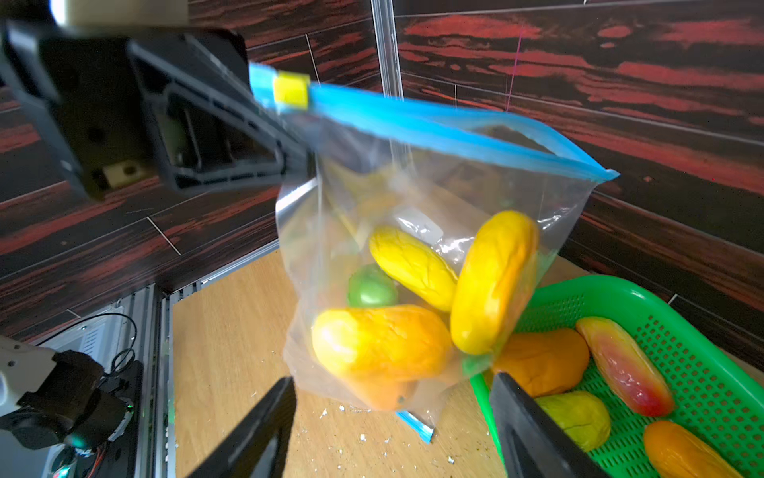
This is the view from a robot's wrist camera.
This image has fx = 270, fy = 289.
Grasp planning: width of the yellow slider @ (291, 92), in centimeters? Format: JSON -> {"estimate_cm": 1.5}
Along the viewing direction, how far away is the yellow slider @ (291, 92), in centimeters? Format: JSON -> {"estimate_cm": 11.3}
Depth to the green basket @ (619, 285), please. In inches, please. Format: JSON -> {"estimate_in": 14.0}
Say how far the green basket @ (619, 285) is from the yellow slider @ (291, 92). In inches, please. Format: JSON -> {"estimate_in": 17.4}
